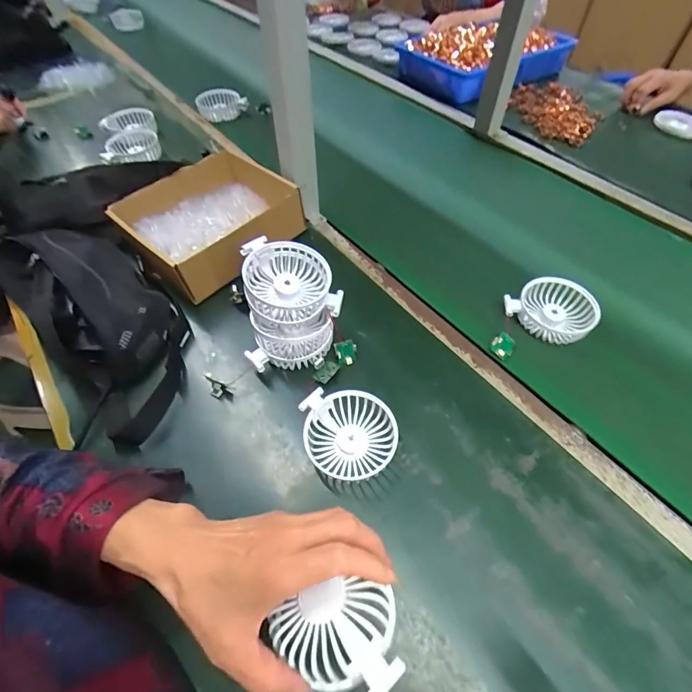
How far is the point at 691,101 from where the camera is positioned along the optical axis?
80.4 cm

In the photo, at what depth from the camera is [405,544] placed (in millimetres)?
346

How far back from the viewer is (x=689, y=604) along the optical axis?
30.6cm

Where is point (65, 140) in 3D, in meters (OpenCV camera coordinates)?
(-0.599, -0.440, 0.824)

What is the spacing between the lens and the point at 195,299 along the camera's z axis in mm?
507

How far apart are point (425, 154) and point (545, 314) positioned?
1.903 ft

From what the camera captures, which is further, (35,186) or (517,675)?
(35,186)

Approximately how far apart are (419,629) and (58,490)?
29.9cm

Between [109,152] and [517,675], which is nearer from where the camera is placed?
[517,675]

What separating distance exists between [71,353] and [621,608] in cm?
57.6

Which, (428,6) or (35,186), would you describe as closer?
(35,186)

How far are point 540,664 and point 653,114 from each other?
3.155ft

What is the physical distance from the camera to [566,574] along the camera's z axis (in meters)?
0.324

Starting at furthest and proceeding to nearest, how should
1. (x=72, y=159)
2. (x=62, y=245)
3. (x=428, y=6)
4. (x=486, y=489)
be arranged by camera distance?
(x=428, y=6) → (x=72, y=159) → (x=62, y=245) → (x=486, y=489)

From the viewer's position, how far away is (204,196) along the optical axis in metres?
0.586

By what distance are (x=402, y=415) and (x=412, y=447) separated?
0.037 meters

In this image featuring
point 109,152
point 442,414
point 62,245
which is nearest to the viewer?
point 442,414

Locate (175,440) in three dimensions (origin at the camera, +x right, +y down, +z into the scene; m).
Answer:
(-0.181, 0.101, 0.409)

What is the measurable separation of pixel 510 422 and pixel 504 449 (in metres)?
0.031

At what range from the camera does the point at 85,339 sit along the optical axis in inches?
17.48

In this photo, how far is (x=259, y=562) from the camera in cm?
25.0

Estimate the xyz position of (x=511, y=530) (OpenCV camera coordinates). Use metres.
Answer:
(0.149, 0.166, 0.347)

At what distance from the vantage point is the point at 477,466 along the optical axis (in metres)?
0.379
